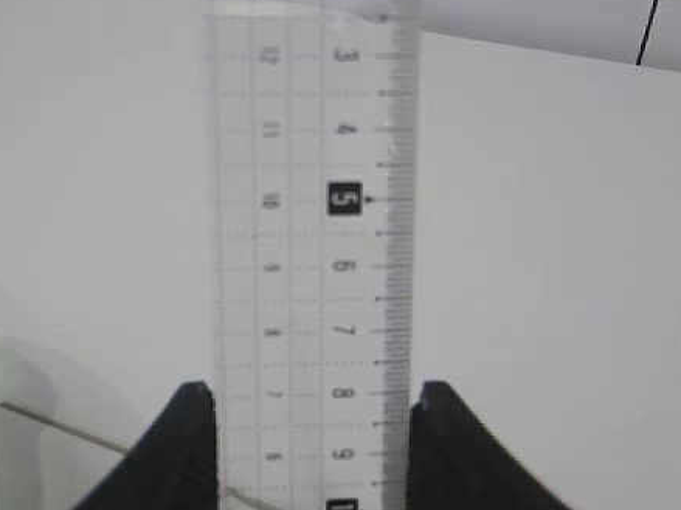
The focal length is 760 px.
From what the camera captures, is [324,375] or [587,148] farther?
[587,148]

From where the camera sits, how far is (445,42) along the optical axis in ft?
2.471

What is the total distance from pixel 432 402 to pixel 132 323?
1.014ft

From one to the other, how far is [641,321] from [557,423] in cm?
9.6

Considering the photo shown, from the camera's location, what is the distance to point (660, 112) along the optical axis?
626 millimetres

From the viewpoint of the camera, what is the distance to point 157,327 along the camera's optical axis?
1.279 ft

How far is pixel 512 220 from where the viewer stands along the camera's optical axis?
486mm

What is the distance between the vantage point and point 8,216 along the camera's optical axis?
47.4cm

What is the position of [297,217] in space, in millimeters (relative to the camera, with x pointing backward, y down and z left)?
(-116, -6, 7)

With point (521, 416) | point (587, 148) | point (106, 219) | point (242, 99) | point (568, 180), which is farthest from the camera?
point (587, 148)

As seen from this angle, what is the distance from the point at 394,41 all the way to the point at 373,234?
29mm

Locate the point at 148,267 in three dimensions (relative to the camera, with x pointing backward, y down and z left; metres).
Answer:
(-0.433, 0.007, 0.110)

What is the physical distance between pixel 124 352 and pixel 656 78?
1.767 feet

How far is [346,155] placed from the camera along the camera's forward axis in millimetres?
114

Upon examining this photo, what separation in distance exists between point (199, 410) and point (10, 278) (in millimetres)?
356

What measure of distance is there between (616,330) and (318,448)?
310 millimetres

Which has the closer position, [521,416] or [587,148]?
[521,416]

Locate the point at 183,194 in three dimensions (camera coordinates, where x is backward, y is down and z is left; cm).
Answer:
(-50.1, -4.0, 10.4)

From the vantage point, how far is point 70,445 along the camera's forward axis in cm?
32.6

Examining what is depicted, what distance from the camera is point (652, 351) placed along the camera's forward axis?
387 mm

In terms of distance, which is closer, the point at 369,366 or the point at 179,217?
the point at 369,366

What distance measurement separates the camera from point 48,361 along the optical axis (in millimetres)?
367

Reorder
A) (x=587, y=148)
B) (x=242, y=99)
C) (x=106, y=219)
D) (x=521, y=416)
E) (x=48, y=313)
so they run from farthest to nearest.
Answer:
(x=587, y=148) → (x=106, y=219) → (x=48, y=313) → (x=521, y=416) → (x=242, y=99)
